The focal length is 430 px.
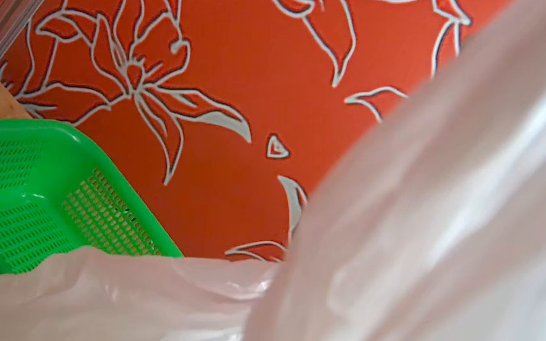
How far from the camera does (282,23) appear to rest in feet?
2.190

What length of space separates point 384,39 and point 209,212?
368mm

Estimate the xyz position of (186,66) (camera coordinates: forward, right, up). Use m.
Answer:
(0.682, -0.142, 0.154)

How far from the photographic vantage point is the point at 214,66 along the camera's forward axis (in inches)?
26.85

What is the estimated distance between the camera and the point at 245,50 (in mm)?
676

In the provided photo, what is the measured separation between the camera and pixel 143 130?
0.706 m

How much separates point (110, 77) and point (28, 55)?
0.146m

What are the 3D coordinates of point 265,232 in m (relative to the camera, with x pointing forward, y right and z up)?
(0.749, -0.017, -0.104)

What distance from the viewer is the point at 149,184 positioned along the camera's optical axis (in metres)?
0.729

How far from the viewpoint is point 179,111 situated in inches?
27.51

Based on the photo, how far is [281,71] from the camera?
2.247 ft

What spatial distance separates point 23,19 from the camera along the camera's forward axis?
649 mm

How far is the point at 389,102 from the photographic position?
2.287ft

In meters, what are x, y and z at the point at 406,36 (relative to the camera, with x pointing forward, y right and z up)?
(0.673, 0.182, 0.176)

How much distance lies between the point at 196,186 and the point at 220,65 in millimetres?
193
